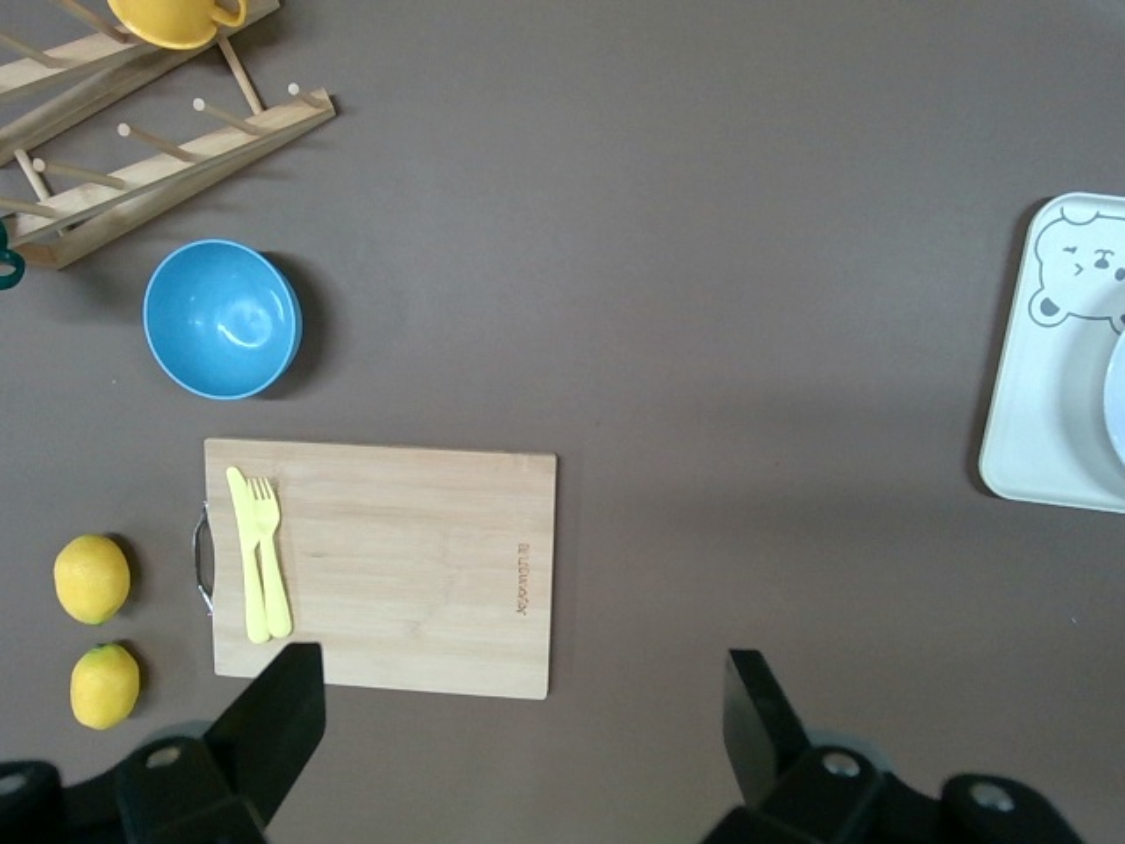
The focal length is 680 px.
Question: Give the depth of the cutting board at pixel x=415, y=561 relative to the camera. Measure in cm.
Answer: 64 cm

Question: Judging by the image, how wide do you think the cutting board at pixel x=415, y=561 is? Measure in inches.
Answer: 13 in

